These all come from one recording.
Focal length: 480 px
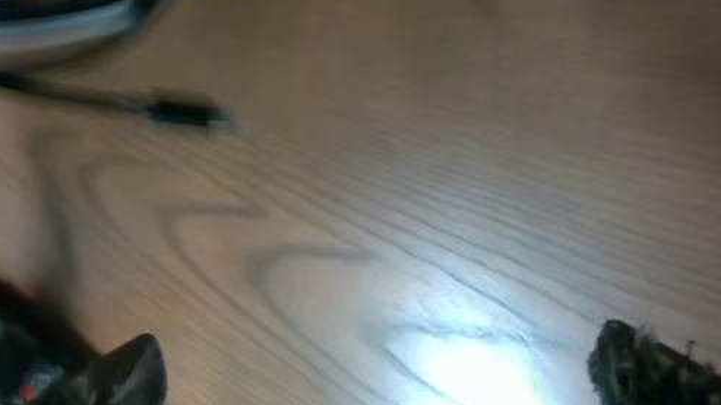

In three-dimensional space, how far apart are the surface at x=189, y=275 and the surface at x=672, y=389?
Around 13.3 inches.
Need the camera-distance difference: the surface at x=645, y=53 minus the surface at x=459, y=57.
Around -1.6 inches.
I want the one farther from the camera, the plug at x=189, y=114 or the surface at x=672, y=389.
The plug at x=189, y=114.
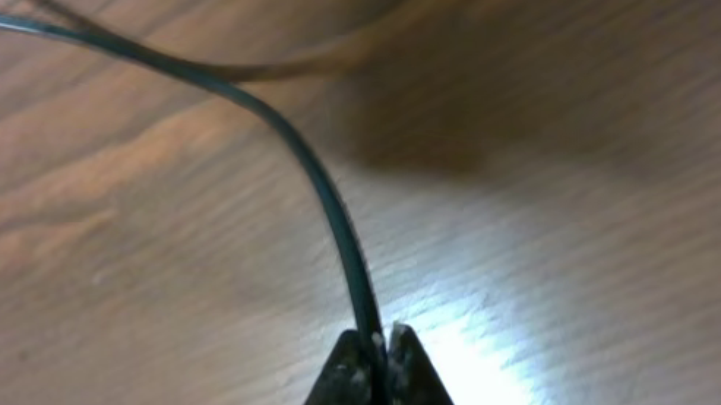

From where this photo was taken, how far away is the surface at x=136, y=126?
Around 6.6 inches.
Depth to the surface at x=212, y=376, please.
Around 7.0 inches.
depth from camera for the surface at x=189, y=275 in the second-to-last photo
Around 14.1 inches.
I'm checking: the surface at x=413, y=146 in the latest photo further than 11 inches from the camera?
No.
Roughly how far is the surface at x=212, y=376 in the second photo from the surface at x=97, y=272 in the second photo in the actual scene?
Around 2.3 inches.
